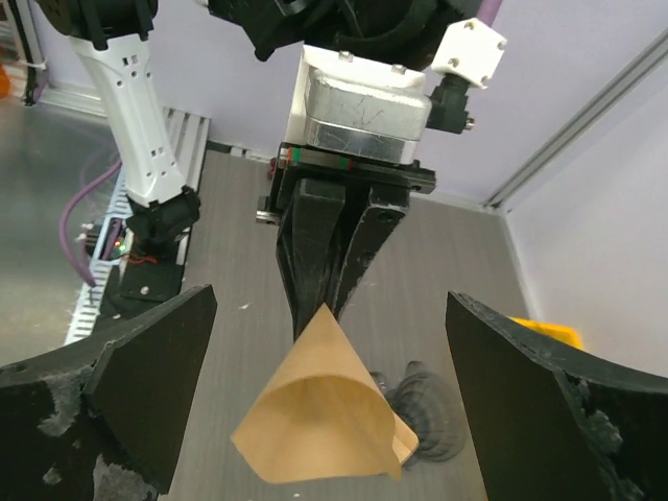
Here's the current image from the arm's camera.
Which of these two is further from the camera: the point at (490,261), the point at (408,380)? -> point at (490,261)
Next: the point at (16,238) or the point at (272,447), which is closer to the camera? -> point at (272,447)
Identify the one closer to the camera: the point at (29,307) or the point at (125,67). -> point at (125,67)
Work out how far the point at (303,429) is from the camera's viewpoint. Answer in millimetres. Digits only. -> 188
